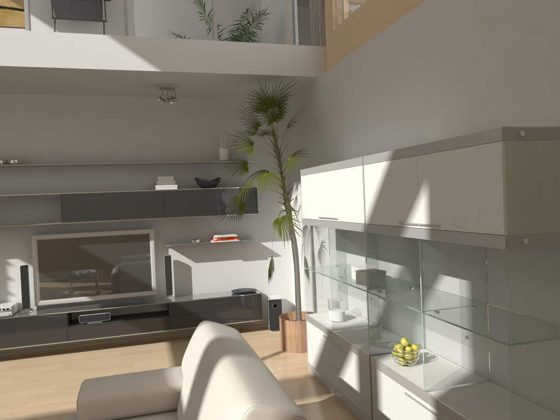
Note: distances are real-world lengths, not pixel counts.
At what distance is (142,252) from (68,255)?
29.6 inches

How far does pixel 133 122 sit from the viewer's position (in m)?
5.35

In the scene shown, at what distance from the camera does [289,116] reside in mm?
5726

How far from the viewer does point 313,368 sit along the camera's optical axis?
4.09 meters

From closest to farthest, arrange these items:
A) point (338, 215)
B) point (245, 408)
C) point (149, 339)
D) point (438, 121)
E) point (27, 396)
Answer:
point (245, 408), point (438, 121), point (338, 215), point (27, 396), point (149, 339)

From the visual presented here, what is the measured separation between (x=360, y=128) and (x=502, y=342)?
7.68 feet

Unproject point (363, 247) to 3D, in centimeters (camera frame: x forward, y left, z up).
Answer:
(370, -64, -29)

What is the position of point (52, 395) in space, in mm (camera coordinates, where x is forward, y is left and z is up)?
(3915, 1839, -1499)

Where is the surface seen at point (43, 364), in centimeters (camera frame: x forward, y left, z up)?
(470, 229, -150)

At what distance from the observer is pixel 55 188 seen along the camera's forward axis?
5.13 m

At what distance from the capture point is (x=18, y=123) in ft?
16.5

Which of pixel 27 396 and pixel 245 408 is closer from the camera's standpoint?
pixel 245 408

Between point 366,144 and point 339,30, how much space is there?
4.27 ft

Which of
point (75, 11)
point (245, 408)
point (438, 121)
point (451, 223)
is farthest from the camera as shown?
point (75, 11)

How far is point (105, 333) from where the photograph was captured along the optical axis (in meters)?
5.00

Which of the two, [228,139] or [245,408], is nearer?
[245,408]

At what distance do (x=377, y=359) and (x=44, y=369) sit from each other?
327cm

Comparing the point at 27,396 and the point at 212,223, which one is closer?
the point at 27,396

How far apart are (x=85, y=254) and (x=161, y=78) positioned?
2.03 metres

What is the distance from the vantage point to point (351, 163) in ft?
10.5

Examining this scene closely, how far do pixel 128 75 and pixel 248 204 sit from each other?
1.84m

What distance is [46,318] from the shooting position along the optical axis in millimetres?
4846

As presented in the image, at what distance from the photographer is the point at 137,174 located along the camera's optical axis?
17.6 feet
